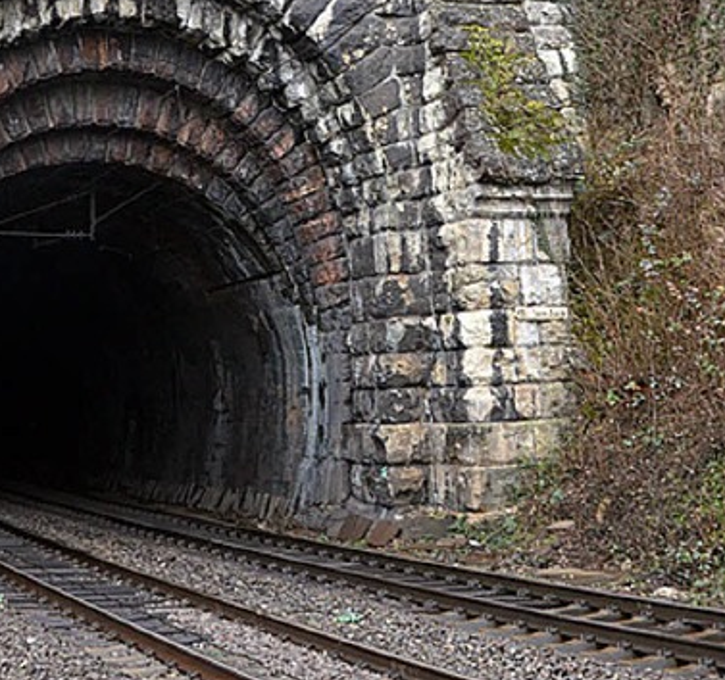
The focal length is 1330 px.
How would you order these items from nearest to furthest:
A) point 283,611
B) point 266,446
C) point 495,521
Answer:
1. point 283,611
2. point 495,521
3. point 266,446

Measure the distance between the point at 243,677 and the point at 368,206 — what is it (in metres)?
7.91

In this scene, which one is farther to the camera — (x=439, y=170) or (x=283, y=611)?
(x=439, y=170)

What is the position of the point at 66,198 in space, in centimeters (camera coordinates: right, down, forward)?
(-383, -183, 1737)

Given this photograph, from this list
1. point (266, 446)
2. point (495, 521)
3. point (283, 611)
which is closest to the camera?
point (283, 611)

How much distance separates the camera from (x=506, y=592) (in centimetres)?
1073

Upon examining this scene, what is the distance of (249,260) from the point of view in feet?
54.0

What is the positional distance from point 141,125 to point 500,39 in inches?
160

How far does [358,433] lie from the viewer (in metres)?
14.7

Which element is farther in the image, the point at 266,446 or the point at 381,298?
the point at 266,446

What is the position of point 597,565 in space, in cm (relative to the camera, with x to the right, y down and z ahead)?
(206, 199, 1164)

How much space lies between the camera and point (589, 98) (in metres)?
16.9

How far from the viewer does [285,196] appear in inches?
596

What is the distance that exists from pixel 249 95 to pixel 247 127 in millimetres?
357

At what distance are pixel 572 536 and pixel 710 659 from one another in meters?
4.46

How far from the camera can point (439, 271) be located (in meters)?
14.0

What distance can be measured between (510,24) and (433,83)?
1135mm

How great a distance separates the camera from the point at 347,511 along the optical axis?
48.7ft

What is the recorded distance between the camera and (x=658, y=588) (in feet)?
34.6

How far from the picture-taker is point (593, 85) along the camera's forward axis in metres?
16.9

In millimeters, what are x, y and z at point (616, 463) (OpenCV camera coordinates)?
(2384, 1165, 12444)

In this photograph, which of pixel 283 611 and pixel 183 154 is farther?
pixel 183 154

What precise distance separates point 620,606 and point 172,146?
814cm
